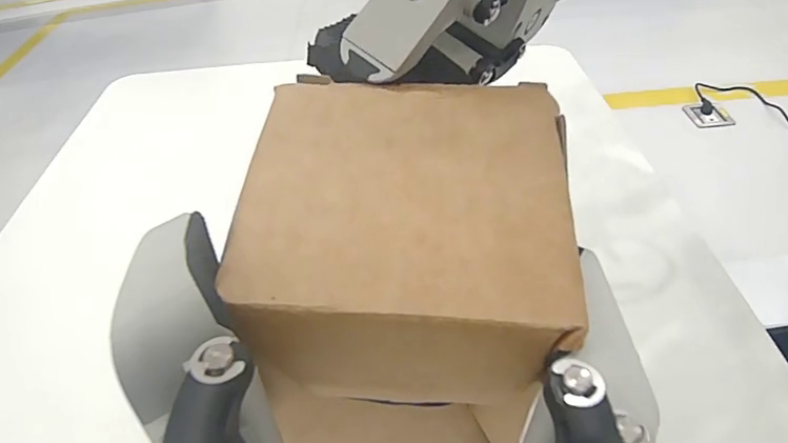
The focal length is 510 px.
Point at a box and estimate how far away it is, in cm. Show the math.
Pixel: (403, 283)
Edge pixels: (220, 272), (581, 277)
Span in the image = √((581 - 220)² + (277 - 272)²) = 361 px
Real span ≈ 7.1 cm
Distance = focal length · real span / span in the image = 510 · 7.1 / 361 = 10.0 cm
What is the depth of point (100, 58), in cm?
228.7
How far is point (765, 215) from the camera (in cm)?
124.6
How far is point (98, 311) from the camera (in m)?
0.37
